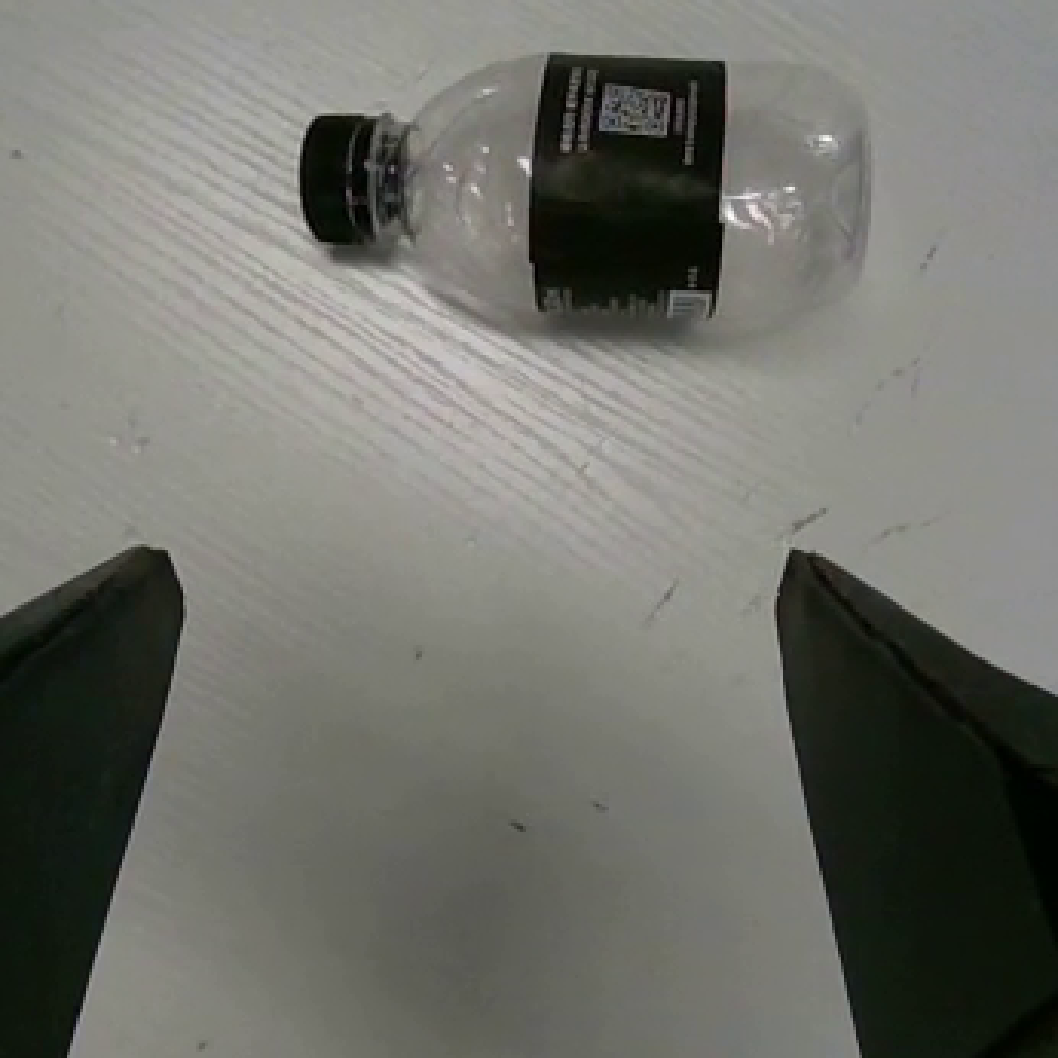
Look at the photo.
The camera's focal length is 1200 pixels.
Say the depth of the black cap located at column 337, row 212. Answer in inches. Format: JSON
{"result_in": 11.6}
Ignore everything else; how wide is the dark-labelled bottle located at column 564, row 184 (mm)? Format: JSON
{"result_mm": 59}
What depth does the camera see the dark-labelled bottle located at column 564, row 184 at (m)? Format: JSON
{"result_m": 0.266}
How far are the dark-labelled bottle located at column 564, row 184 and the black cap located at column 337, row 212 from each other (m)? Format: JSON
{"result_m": 0.061}
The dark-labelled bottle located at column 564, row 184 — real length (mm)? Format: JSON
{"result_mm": 135}
